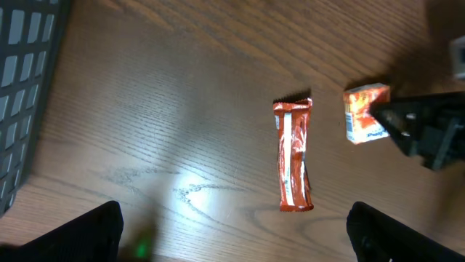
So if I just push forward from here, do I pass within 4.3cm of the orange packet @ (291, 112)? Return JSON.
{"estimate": false}
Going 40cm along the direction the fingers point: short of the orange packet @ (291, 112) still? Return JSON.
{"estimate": false}
